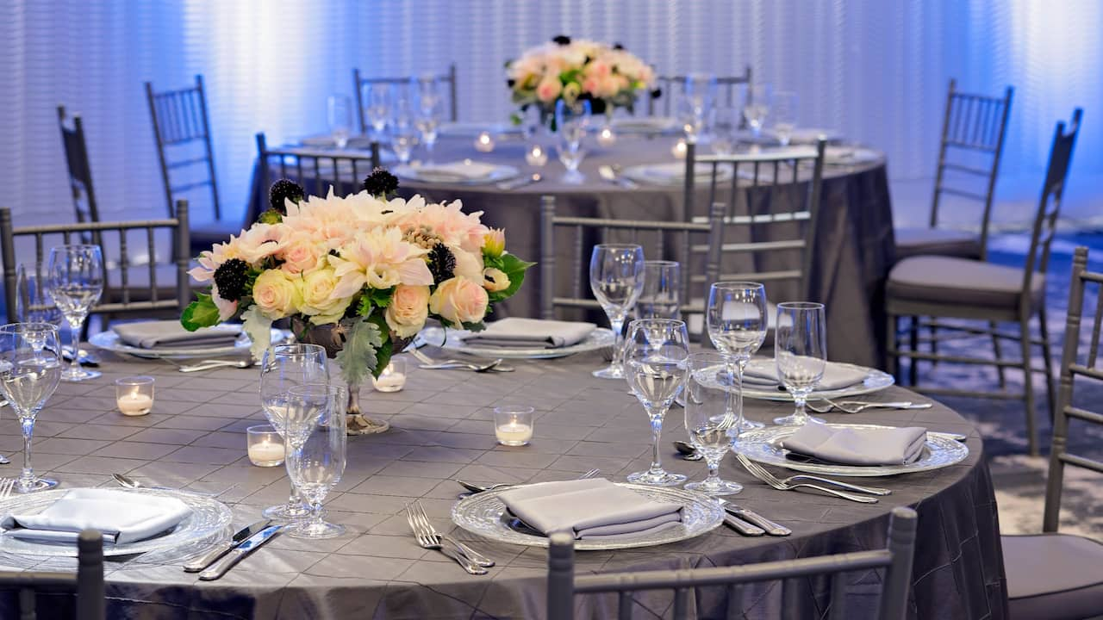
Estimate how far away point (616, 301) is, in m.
3.93
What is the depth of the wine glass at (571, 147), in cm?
601.9
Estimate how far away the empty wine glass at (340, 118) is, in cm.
698.0
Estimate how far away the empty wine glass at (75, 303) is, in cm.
394.3
